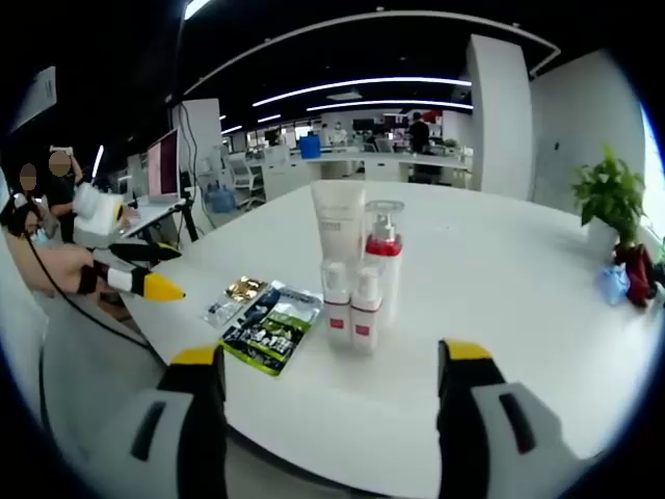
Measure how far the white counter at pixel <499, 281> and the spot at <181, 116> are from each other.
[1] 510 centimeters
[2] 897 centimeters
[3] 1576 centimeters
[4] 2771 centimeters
1
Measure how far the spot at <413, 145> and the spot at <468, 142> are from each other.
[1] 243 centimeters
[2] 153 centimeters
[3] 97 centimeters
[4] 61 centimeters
1
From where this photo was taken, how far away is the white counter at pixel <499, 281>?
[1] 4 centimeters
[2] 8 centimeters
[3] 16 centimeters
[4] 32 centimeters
4
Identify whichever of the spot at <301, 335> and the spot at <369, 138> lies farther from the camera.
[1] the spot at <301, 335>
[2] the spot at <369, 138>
2
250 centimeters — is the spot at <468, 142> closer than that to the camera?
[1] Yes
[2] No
2
